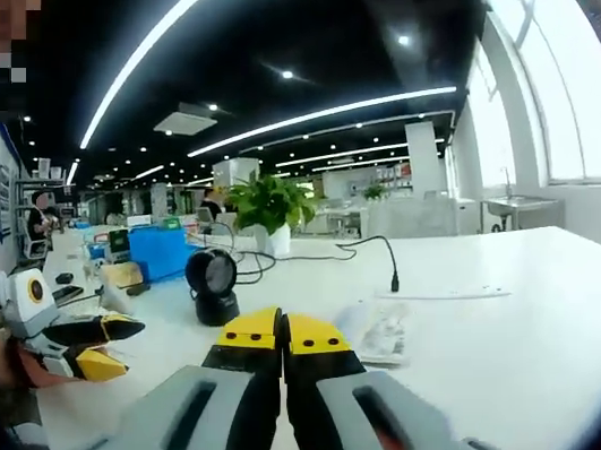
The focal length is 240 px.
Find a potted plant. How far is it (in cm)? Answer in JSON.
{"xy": [271, 204], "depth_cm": 85.6}
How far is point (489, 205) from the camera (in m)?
1.684
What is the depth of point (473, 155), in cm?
347.5
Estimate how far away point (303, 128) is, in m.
4.992
